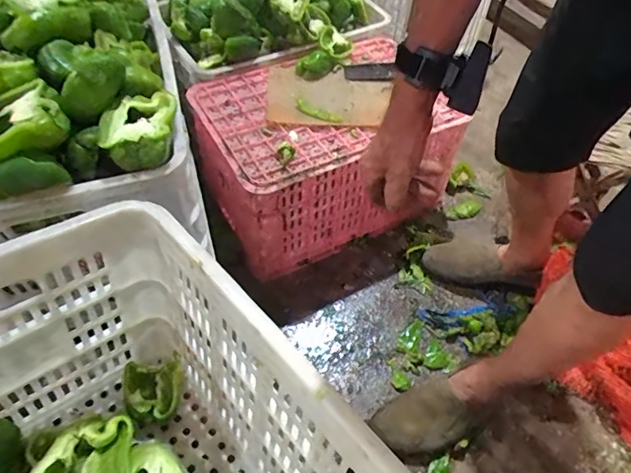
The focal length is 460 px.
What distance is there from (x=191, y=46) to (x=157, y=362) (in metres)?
0.72

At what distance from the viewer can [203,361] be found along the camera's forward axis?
1.845 ft

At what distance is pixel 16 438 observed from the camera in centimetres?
52.0

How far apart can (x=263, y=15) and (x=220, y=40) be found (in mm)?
111

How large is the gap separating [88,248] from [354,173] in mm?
537

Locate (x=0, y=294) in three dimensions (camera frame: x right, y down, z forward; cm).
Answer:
(-29.5, 5.4, 43.4)

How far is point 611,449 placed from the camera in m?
0.80

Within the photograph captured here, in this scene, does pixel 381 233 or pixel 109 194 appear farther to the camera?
pixel 381 233

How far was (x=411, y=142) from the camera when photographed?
49.6 centimetres

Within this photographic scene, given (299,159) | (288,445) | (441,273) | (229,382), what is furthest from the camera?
(441,273)

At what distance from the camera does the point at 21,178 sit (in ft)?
1.74

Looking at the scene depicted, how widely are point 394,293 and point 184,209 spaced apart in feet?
1.70

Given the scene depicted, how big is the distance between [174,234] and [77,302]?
0.15 m

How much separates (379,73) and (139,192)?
0.64 meters

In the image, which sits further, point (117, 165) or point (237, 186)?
point (237, 186)

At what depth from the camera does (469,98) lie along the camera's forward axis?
1.573ft

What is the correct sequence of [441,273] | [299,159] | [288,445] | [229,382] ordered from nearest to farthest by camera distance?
[288,445]
[229,382]
[299,159]
[441,273]

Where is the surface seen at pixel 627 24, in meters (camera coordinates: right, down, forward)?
(0.339, -0.231, 0.505)

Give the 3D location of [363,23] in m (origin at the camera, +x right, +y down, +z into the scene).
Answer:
(0.119, -0.527, 1.148)

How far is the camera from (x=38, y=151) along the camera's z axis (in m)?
0.56

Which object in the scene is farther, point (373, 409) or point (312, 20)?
point (312, 20)

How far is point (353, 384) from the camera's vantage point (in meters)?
0.86

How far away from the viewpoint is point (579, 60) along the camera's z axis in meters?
0.54
